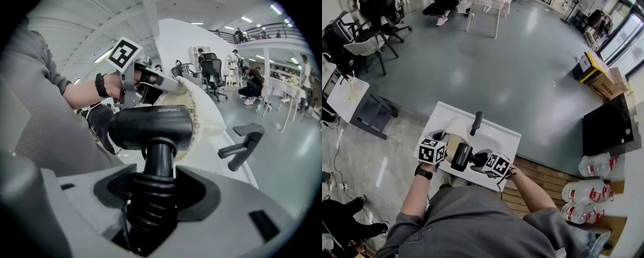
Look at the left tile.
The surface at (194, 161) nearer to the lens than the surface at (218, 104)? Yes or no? yes
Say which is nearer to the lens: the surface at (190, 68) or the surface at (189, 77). the surface at (189, 77)
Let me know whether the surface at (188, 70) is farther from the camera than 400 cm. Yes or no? no
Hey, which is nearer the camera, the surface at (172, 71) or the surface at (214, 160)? the surface at (214, 160)
